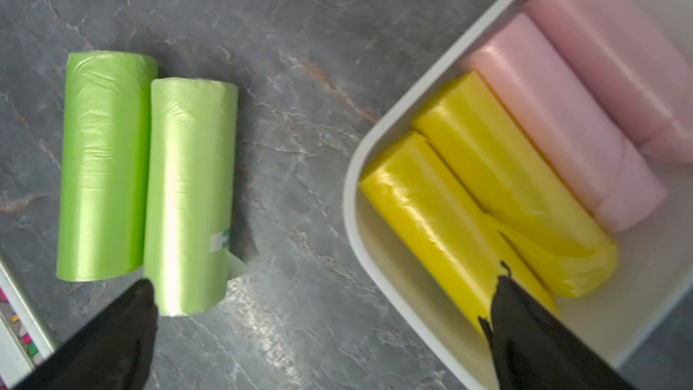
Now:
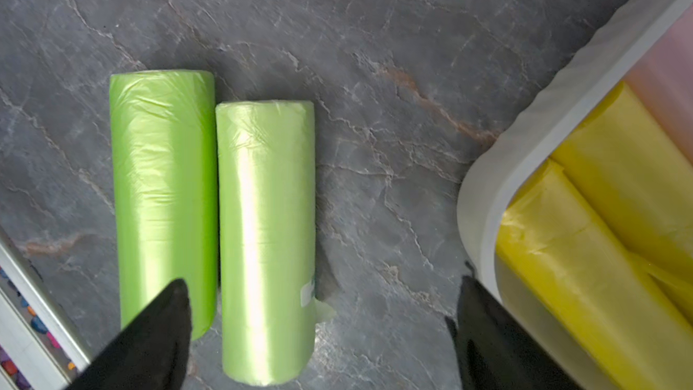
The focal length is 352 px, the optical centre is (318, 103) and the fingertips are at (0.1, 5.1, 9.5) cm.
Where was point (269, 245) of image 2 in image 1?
[186, 194]
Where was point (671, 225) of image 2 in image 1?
[507, 184]
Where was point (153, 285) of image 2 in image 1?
[86, 227]
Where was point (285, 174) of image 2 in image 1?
[205, 138]
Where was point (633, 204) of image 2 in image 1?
[480, 167]
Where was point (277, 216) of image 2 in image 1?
[193, 171]
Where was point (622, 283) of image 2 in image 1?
[469, 232]
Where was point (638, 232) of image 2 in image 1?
[486, 192]
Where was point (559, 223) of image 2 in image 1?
[419, 181]
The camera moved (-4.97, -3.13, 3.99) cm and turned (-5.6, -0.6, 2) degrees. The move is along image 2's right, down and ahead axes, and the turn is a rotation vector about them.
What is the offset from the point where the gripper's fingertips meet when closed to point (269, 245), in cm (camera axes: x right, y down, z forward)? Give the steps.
Match in image 1: (186, 194)
Lens distortion: small
With the camera's turn undone = (186, 194) rotated by (5.6, 0.6, -2) degrees = (195, 162)
Parallax in y = 162 - 245 = -83 px
Pixels from centre = 162 - 103 = 59 px
Depth = (focal length × move down - pixels from centre × move ahead) / parallax = (352 × (-3.13) - 59 × 3.99) / (-83) = (-1101.76 - 235.41) / (-83) = -1337.17 / (-83) = 16.1 cm
Right of the camera ≈ -2.2 cm
Down from the camera ≈ 6.0 cm
From the fingertips = (right, down, depth) - fingertips = (-2.2, 6.0, 16.1) - (0.1, 5.1, 9.5) = (-2.3, 0.9, 6.6) cm
Between the fingers? no
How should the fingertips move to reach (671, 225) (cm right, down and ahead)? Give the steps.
Match in image 1: (507, 184)
Lens distortion: small
With the camera's turn undone = (507, 184) rotated by (5.6, 0.6, -2) degrees = (511, 142)
Parallax in x = 511 - 671 = -160 px
Pixels from centre = 511 - 318 = 193 px
Depth = (focal length × move right - pixels from centre × move ahead) / parallax = (352 × (-4.97) - 193 × 3.99) / (-160) = (-1749.44 - 770.07) / (-160) = -2519.51 / (-160) = 15.7 cm
Right of the camera ≈ 15.7 cm
Down from the camera ≈ 5.1 cm
From the fingertips = (right, down, depth) - fingertips = (15.7, 5.1, 15.7) - (0.1, 5.1, 9.5) = (15.6, 0.0, 6.2) cm
Between the fingers? no
